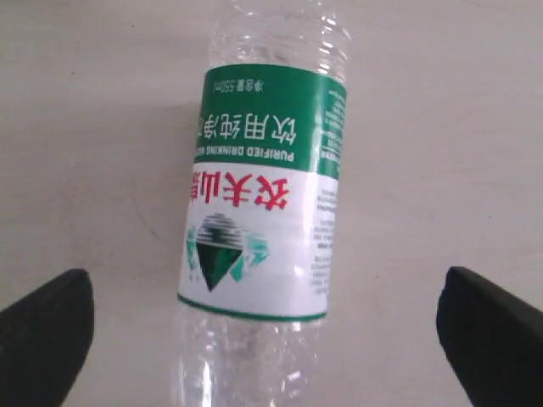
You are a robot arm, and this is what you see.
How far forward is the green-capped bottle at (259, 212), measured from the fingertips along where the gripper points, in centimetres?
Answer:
3.5 cm
